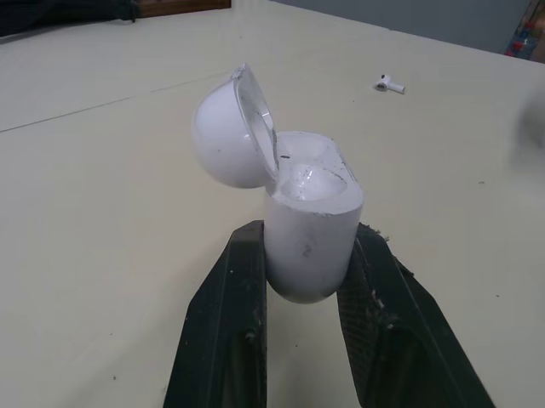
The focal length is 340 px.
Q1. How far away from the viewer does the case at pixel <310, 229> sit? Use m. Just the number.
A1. 0.066

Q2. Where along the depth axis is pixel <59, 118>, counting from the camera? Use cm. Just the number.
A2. 23.2

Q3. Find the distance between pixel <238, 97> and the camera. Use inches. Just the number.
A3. 2.6

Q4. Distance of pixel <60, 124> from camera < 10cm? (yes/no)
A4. No

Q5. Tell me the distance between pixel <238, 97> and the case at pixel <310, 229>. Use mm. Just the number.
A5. 30

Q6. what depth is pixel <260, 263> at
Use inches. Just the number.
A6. 2.7

